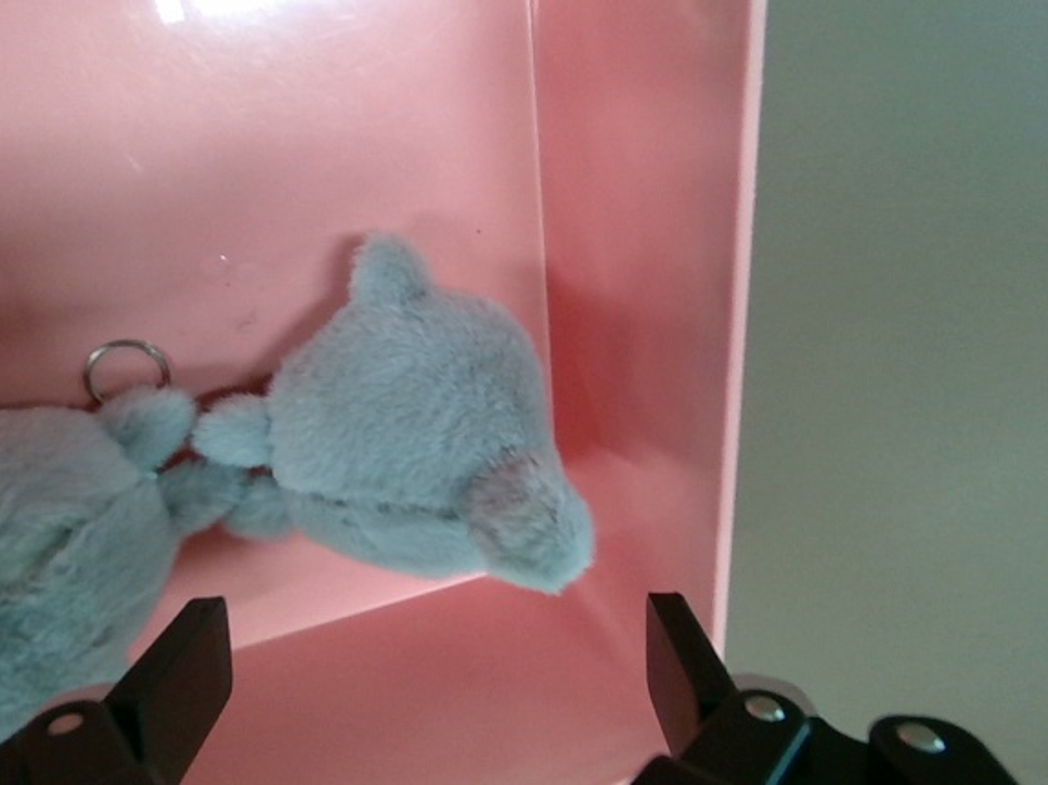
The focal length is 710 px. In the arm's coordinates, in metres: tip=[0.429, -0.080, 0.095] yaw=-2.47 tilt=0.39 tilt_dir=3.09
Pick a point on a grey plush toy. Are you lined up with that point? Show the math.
Grey plush toy: pixel (415, 440)
Where the gripper would land: (405, 521)
Offset right in the picture ≈ 0.004 m
Offset up in the picture ≈ 0.024 m
Picture right, in the arm's axes = (cos(yaw), sin(yaw)) = (cos(-2.47), sin(-2.47)) = (-0.783, -0.622)
Picture up, in the arm's axes = (-sin(yaw), cos(yaw)) = (0.622, -0.783)
Move = offset right · picture right + offset up · picture up = 0.004 · (-0.783, -0.622) + 0.024 · (0.622, -0.783) = (0.012, -0.021) m
New position = tip + move = (0.429, -0.080) + (0.012, -0.021) = (0.441, -0.101) m
Distance to move = √(0.012² + (-0.021)²) = 0.024 m
Lined up (within 0.02 m)? 0.024 ≥ 0.02, so no
